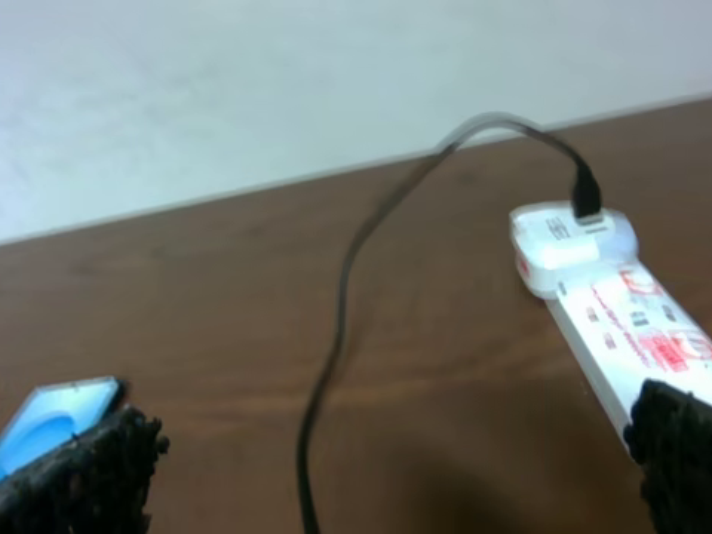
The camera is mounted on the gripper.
Query: My fingers vs the white adapter near (637, 340): how far apart, left to right? (Unit: inches)
Result: 5.6 inches right
Query: How far is the white adapter near (637, 340) from where the picture was taken? (Unit: inches)
Result: 10.2 inches
